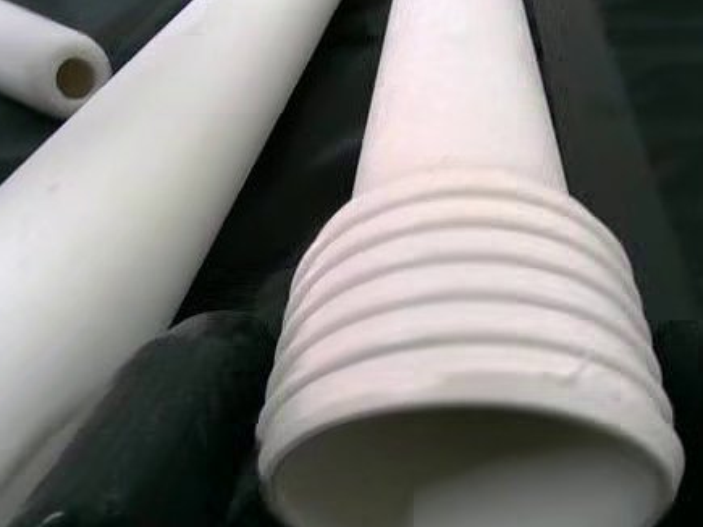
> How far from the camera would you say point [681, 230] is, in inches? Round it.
The camera is 5 inches from point [681, 230].
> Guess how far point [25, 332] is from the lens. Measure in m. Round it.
It's 0.10 meters away.
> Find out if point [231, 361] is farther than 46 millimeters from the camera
yep
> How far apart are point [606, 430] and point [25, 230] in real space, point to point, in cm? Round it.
The distance is about 10 centimeters.
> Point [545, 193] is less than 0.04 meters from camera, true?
nope
